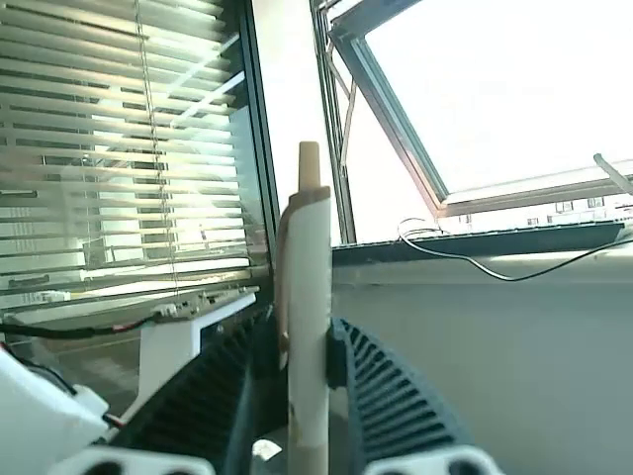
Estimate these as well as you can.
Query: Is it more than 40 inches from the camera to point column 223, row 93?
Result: No
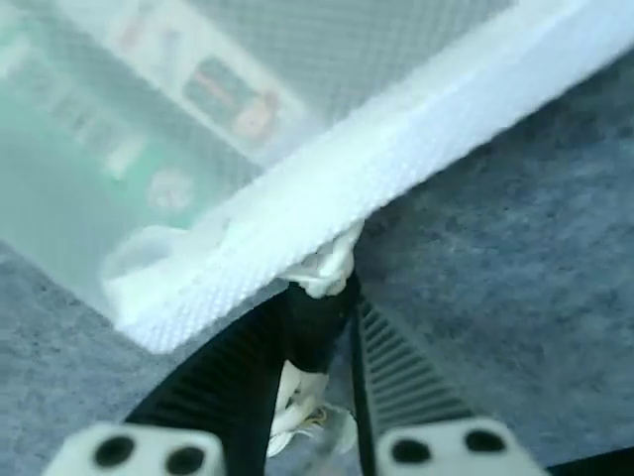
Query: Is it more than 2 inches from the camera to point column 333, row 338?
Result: Yes
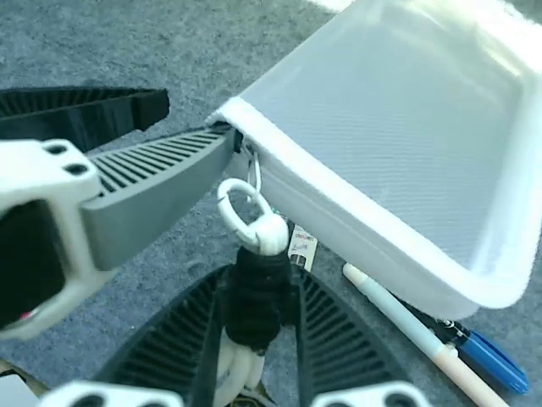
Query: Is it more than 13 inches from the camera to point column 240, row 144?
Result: No
